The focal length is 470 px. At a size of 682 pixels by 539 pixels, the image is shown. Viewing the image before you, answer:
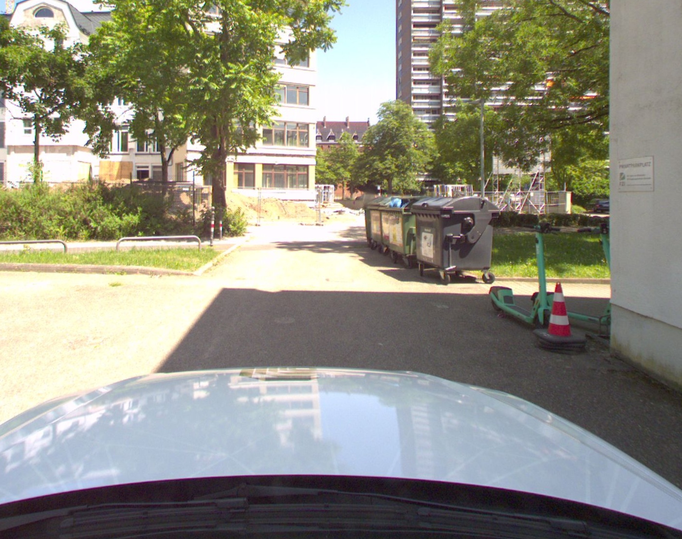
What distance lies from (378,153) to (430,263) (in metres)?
50.4

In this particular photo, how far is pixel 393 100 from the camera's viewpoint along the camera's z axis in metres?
56.4

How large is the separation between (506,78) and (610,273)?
484 inches

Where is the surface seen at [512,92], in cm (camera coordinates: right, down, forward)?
(746, -776, 2116)

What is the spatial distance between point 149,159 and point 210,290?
4260 cm

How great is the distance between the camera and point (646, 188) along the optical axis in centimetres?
424

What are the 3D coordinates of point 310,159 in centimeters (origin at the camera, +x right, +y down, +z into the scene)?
(-323, -1090, 4655)

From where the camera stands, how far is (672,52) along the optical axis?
3.82 m

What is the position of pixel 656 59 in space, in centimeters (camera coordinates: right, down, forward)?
(250, -168, 397)

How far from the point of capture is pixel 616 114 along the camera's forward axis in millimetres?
4510

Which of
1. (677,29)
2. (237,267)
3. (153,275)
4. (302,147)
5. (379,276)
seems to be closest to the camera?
(677,29)

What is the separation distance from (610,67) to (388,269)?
626 cm

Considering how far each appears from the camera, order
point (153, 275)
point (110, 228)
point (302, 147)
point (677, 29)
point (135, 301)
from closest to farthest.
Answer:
point (677, 29)
point (135, 301)
point (153, 275)
point (110, 228)
point (302, 147)

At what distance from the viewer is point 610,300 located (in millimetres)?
4814

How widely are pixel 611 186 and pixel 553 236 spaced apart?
40.5 inches

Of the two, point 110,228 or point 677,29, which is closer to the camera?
point 677,29

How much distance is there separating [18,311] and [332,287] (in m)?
4.63

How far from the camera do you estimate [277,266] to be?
10.3 metres

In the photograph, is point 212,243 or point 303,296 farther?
point 212,243

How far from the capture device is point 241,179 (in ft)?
158

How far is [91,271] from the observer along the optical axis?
317 inches

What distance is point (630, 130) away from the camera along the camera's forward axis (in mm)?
4356

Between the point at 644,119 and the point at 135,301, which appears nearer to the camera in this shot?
the point at 644,119
